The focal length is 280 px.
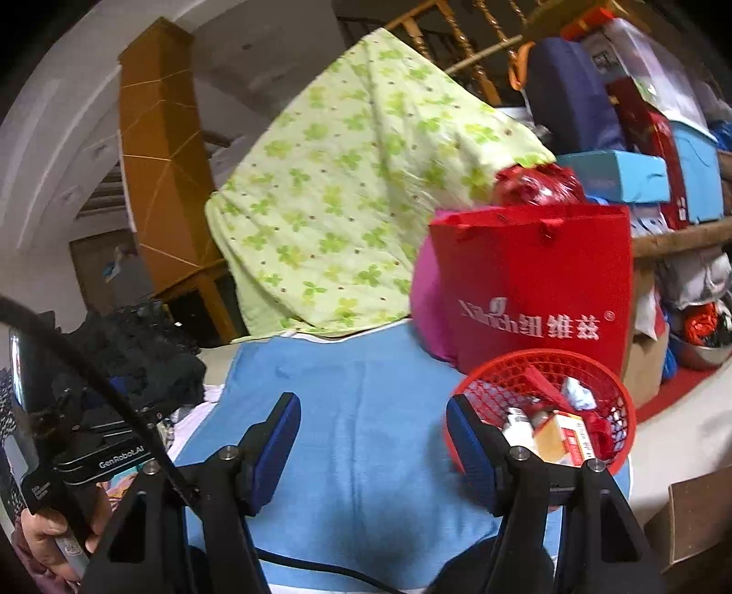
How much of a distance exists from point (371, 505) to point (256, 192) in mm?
1331

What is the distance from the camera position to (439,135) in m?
0.690

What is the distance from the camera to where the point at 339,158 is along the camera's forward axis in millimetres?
1086

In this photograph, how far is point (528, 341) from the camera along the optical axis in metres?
0.381

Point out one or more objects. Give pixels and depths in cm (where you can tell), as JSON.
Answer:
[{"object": "red mesh basket", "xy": [494, 389]}, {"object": "red paper bag", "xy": [535, 283], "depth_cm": 32.7}, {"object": "blue towel", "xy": [357, 389], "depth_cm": 66.7}]

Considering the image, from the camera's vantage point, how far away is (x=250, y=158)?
3.703 feet

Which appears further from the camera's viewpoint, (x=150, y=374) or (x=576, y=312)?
(x=150, y=374)

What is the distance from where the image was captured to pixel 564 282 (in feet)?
0.977

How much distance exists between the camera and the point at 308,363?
883mm

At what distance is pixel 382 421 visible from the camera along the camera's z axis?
1.750ft

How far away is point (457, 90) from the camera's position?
710 mm

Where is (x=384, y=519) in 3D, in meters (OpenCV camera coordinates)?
(0.019, 0.283, 0.328)

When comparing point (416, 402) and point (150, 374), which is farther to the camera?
point (150, 374)

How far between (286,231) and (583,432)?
126.3 cm

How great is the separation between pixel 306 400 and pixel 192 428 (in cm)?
42.0

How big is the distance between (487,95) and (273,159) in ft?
3.624

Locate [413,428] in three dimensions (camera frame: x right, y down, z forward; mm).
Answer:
(78, 197, 489)
